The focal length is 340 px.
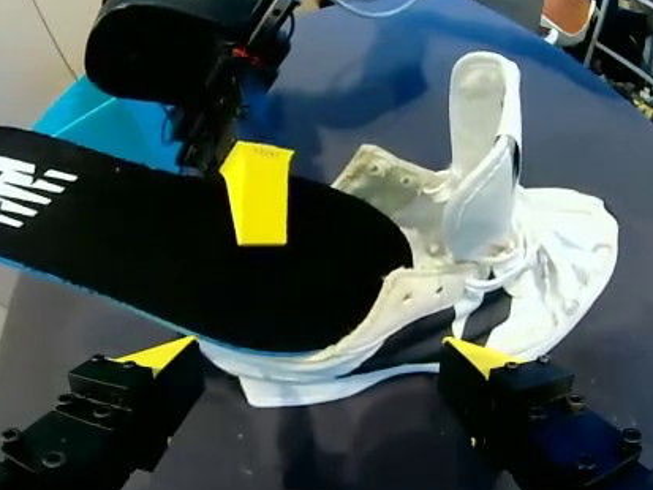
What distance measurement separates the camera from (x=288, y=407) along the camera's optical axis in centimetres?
20.8

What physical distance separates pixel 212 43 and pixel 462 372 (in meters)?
0.180

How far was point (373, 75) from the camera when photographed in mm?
445

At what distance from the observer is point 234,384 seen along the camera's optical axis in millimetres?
225

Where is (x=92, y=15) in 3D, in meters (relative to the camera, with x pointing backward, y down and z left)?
(-1.393, -1.469, 1.550)

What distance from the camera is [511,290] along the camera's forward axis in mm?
157

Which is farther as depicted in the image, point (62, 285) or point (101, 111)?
point (62, 285)

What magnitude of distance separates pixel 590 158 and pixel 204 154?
0.360 meters

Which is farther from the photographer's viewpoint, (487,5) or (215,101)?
(487,5)

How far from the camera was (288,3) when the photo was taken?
122mm

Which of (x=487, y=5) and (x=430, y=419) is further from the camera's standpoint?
(x=487, y=5)

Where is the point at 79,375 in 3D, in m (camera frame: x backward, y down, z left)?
(-0.060, 0.033, 0.059)

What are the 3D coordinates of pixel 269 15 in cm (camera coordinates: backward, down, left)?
(-12.5, -10.4, 2.6)

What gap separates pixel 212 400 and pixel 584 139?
0.440 meters

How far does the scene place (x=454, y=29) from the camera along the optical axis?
1.664 ft

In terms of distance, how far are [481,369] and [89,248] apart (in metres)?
0.126

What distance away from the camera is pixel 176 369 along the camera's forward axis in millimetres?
84

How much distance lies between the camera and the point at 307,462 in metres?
0.182

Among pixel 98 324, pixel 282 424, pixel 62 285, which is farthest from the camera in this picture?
pixel 62 285

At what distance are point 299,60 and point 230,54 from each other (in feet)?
1.515

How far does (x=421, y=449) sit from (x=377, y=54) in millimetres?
543

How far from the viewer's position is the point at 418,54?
462 millimetres

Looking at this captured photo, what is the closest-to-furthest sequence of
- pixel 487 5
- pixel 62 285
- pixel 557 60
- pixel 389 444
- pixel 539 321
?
pixel 539 321
pixel 389 444
pixel 62 285
pixel 557 60
pixel 487 5
